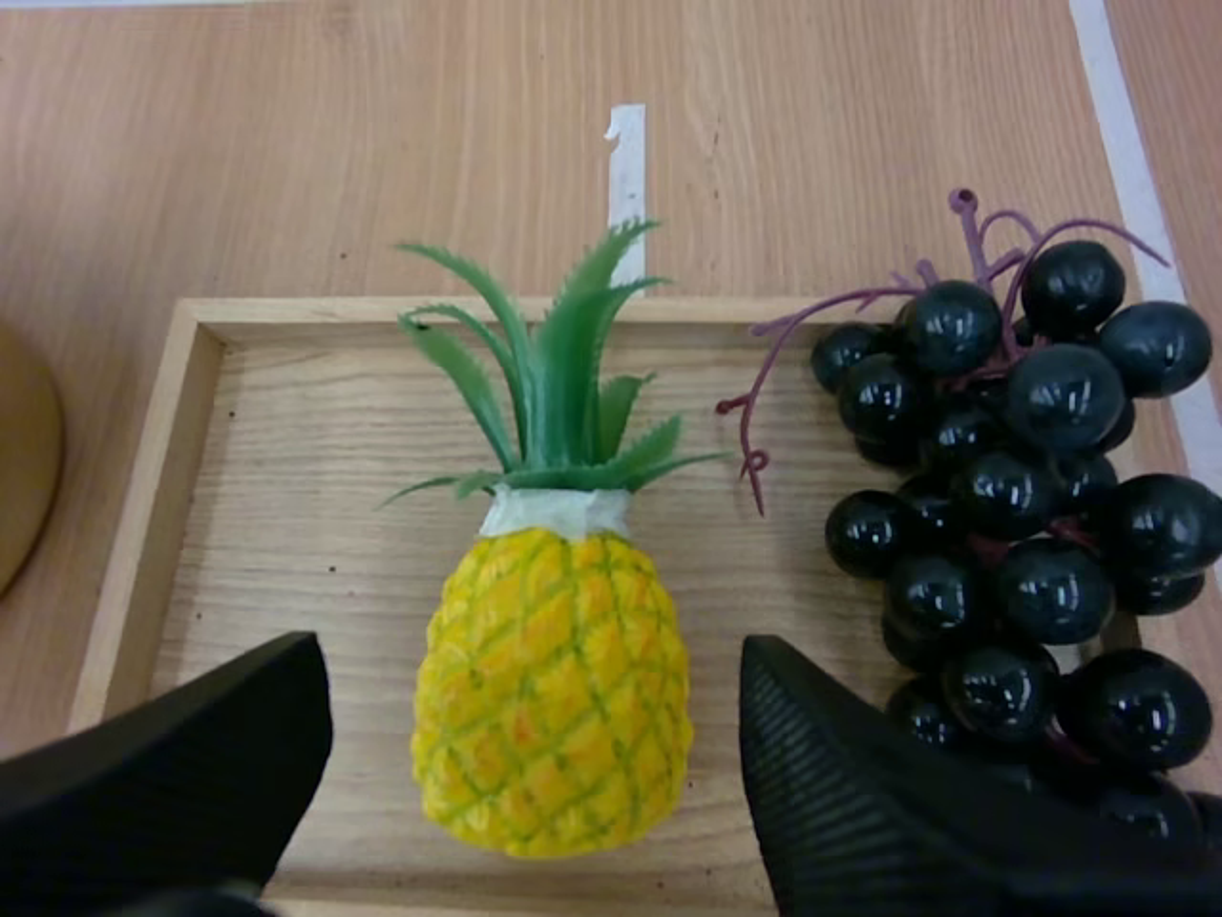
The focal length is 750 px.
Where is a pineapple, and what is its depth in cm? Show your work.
Pixel: (554, 726)
Edge pixels: (544, 321), (576, 855)
Span in the image = sqrt((576 - 544)**2 + (855 - 321)**2) = 535 px
True span ~ 10.3 cm
Distance from the camera = focal length * true span / span in the image = 750 * 10.3 / 535 = 14.4 cm
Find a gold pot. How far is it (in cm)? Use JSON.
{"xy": [31, 421], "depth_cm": 20.9}
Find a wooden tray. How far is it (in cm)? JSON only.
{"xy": [294, 411], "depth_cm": 21.8}
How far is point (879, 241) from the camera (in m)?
0.234
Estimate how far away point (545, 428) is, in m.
0.158
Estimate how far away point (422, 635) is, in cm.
19.5
